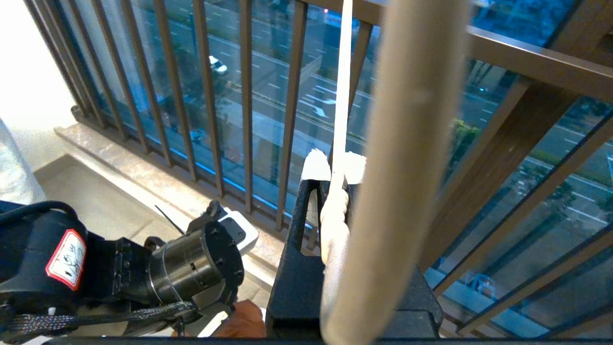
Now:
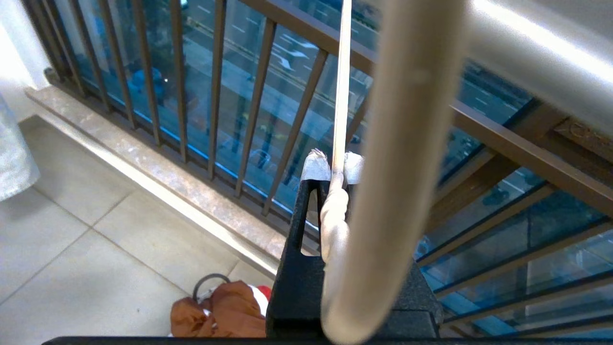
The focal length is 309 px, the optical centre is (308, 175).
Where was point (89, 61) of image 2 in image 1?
[103, 89]
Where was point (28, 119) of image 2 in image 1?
[61, 158]
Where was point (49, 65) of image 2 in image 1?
[74, 103]
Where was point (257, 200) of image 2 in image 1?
[270, 215]
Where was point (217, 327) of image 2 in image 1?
out of view
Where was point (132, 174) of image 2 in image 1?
[149, 202]
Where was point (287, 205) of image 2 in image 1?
hidden
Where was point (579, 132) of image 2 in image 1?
out of view
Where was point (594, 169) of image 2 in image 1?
out of view
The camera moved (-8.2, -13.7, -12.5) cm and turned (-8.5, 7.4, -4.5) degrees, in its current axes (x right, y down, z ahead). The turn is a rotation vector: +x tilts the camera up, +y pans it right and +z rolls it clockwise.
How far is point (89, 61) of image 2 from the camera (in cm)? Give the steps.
In image 1: (103, 89)
Lens distortion: small
With the camera's turn undone = (103, 89) rotated by (8.5, -7.4, 4.5) degrees = (35, 4)
Shift in y = 4 - 61 = -57 px
Pixels from centre = 4 - 175 = -171 px
Depth = (focal length * move down - pixels from centre * move ahead) / shift = (309 * (-13.7) - (-171) * (-12.5)) / (-57) = (-4233.3 - 2137.5) / (-57) = -6370.8 / (-57) = 111.8 cm
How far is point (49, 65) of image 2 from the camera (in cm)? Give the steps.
In image 1: (74, 103)
Lens distortion: too large to triangulate
Depth ≈ 128.6 cm
